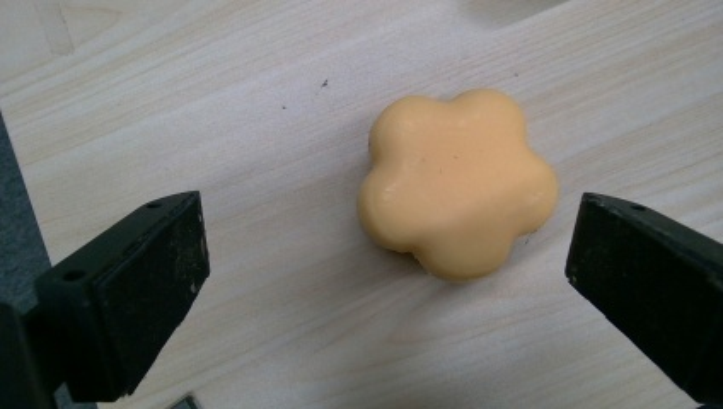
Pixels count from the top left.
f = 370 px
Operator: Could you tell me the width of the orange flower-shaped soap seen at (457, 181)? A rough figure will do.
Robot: 6cm
